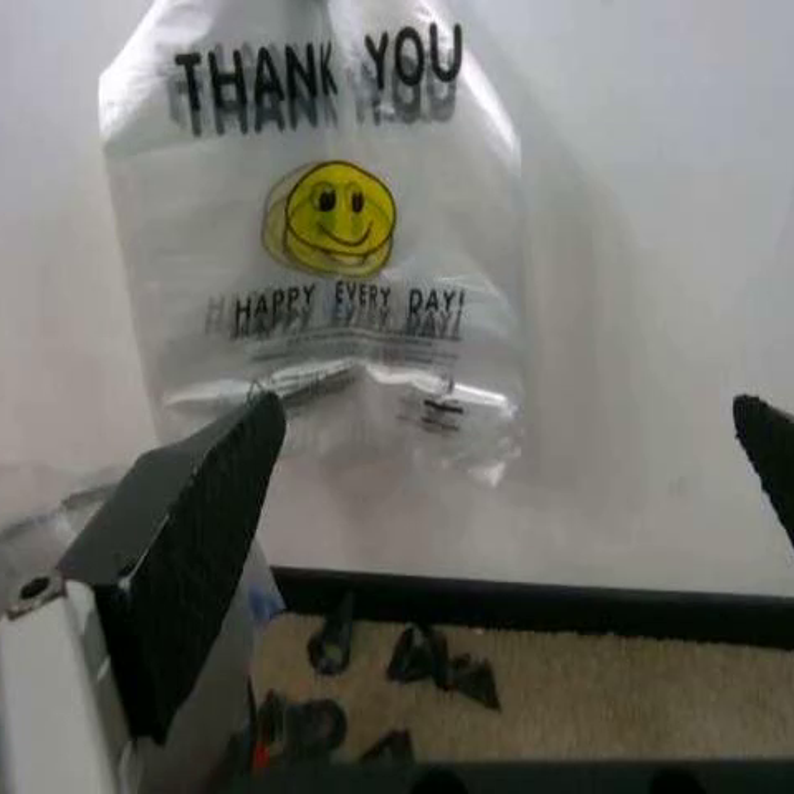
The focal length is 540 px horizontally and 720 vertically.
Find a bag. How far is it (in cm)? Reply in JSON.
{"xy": [313, 156], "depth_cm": 45.0}
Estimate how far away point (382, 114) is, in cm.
41.3
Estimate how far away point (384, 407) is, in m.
0.499
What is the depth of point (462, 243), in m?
0.419
